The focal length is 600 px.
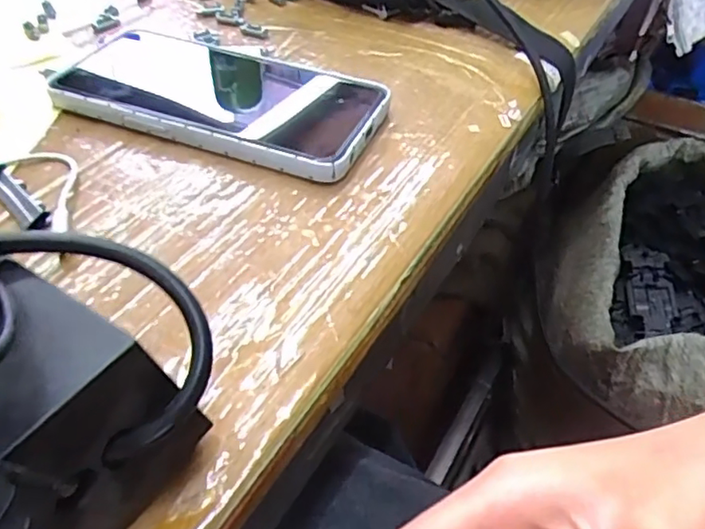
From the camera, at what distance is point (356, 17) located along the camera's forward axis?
40.2 cm

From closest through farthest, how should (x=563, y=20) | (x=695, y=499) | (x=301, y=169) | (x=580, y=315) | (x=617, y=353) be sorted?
(x=695, y=499)
(x=301, y=169)
(x=563, y=20)
(x=617, y=353)
(x=580, y=315)

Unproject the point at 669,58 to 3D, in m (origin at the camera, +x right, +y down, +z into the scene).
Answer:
(0.483, -0.314, 0.922)

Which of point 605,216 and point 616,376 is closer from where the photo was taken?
point 616,376

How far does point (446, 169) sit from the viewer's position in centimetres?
29.2

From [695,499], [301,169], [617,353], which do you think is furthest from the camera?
[617,353]

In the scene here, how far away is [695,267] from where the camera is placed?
2.179 ft

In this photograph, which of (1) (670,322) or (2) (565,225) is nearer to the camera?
(1) (670,322)

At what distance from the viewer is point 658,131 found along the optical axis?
0.880 meters

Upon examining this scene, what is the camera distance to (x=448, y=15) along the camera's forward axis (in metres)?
0.393

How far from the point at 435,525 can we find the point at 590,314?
53.1cm

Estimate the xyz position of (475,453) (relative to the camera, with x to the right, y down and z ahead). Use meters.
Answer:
(0.218, 0.337, 1.076)

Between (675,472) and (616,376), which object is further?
(616,376)

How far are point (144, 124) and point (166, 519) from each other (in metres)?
0.193

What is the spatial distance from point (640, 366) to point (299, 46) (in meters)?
0.451

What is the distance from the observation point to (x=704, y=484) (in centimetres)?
15.2

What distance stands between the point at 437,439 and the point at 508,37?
26.50 inches

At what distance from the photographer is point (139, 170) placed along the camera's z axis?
279 mm

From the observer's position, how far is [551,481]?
0.166 m

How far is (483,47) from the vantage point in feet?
1.246

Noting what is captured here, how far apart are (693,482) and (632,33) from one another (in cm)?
79.1

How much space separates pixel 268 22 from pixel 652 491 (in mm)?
349

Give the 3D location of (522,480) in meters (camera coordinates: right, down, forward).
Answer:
(0.047, 0.060, 0.169)
